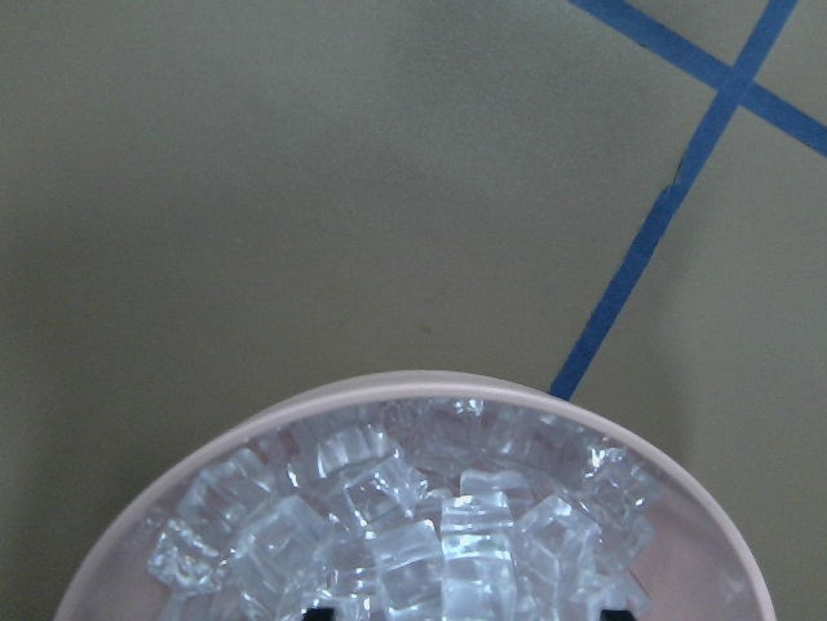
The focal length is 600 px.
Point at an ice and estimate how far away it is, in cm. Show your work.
Position in the image: (406, 550)
Edge pixels: (379, 581), (442, 566)
Span in pixels = √((442 - 379)² + (581 - 566)²) = 65 px
True span ≈ 2.1 cm
Distance from the camera = focal length · true span / span in pixels = 600 · 2.1 / 65 = 19.4 cm
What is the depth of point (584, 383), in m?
0.249
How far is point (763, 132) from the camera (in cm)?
23.5
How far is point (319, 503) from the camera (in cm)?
19.3
